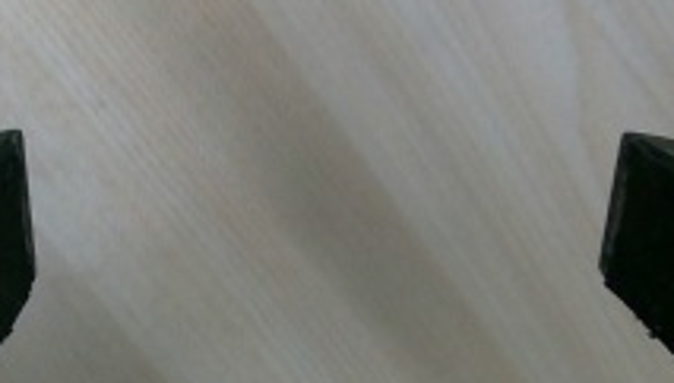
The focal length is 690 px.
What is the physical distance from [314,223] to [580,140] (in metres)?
0.077

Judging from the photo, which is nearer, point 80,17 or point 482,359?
point 80,17

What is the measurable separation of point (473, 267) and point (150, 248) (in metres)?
0.090

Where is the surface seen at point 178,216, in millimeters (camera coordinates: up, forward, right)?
(-7, 185, -43)

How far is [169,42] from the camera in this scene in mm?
174

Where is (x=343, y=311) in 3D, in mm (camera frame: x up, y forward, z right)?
(-33, 199, 1)

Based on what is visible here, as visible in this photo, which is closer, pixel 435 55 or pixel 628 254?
pixel 628 254

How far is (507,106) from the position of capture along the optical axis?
0.630 ft

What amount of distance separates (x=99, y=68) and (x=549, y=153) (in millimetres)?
124

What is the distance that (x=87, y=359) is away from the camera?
0.624 ft

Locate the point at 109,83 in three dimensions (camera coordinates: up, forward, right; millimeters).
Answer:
(28, 174, -60)

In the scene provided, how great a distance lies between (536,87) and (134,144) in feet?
0.360

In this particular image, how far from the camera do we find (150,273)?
187 millimetres

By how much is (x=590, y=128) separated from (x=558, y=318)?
5.5 cm

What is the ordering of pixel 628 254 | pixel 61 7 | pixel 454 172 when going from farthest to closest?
pixel 454 172 → pixel 61 7 → pixel 628 254

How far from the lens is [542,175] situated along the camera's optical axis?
0.651ft

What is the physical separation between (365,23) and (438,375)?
4.02 inches

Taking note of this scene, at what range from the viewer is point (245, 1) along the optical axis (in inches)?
6.86

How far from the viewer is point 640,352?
0.709 feet

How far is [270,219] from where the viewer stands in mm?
189

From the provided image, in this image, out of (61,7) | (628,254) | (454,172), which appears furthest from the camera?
(454,172)

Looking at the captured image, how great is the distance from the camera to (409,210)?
0.195 m
